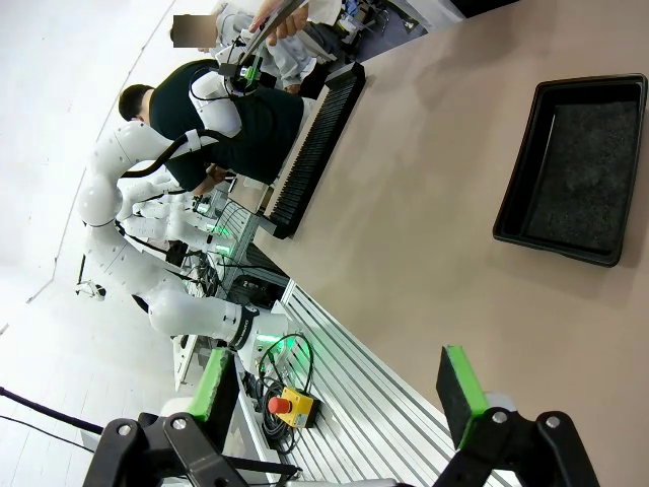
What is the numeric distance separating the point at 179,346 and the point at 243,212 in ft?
3.292

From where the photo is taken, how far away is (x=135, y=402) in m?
3.229

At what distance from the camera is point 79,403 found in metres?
2.725

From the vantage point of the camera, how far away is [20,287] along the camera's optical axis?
12.008ft

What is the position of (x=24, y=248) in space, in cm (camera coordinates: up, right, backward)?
(4.4, -443.3, -407.1)

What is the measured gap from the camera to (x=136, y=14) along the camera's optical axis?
3704mm

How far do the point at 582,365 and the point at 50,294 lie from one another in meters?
5.498

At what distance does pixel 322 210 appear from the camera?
30.60 inches

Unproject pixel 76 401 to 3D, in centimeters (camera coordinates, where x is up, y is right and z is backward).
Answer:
(-144.8, -240.3, -272.6)

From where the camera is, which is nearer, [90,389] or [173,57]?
[90,389]

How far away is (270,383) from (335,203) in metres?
0.555

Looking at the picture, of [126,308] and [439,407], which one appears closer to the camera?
[439,407]

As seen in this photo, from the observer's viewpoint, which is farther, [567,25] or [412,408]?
[412,408]

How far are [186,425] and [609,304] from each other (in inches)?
11.94

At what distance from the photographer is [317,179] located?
0.861m

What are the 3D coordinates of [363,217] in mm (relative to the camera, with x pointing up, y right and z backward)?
(57, 65, -622)

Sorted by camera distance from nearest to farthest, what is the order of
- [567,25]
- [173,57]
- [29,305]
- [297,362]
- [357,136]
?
[567,25] → [357,136] → [297,362] → [29,305] → [173,57]

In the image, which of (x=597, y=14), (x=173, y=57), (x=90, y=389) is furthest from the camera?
(x=173, y=57)

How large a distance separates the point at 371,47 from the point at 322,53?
67.4cm

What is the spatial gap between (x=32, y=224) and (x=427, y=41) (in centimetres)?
557.7

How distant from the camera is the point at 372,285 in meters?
0.529

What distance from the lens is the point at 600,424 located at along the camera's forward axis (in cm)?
19.6

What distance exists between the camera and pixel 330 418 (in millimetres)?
731
